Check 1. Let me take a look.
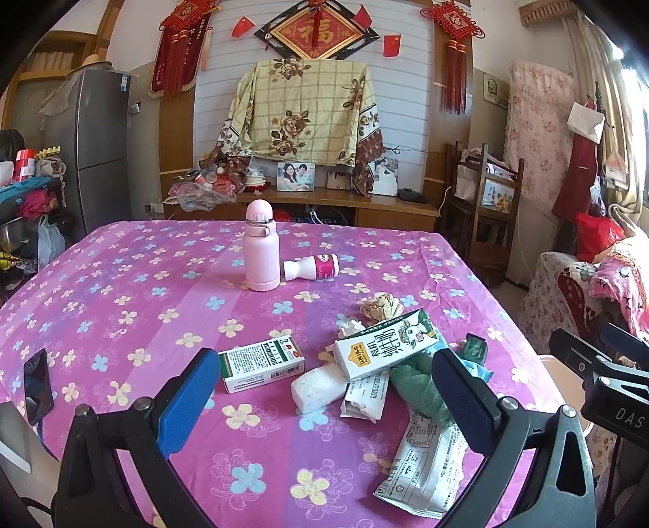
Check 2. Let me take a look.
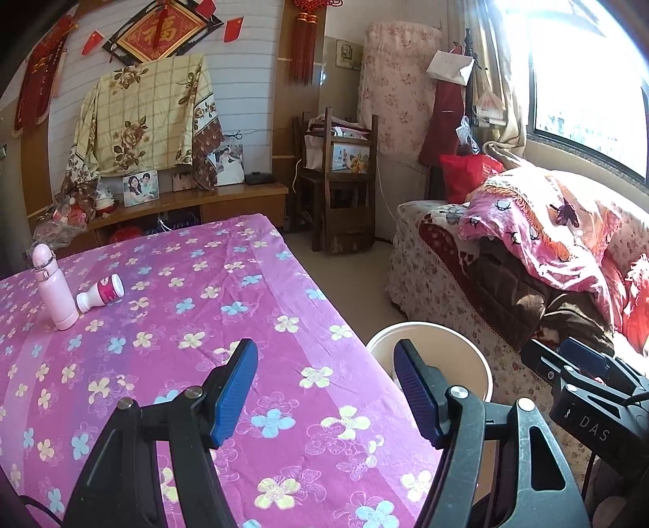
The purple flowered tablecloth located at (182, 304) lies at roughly 385 millimetres from the camera.
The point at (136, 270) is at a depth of 472 millimetres.
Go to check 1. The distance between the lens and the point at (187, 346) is 325 millimetres.
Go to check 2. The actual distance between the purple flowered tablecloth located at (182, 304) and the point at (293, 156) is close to 1571 millimetres.
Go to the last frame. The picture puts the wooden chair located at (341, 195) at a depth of 1558 millimetres.
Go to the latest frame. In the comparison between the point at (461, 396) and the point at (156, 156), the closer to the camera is the point at (461, 396).
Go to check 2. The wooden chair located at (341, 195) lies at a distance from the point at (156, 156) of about 1245 millimetres.
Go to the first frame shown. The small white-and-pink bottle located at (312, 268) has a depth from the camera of 492 millimetres.
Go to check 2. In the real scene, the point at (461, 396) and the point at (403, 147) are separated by 1731 millimetres, point to point.
